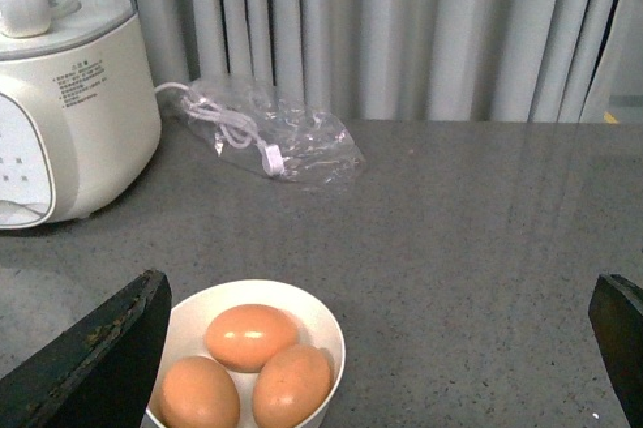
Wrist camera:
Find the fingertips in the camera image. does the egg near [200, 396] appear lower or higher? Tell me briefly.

The egg near [200, 396] is lower in the camera image.

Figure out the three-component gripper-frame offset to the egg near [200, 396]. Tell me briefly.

Approximately 7.9 centimeters left, 17.8 centimeters down and 10.7 centimeters forward.

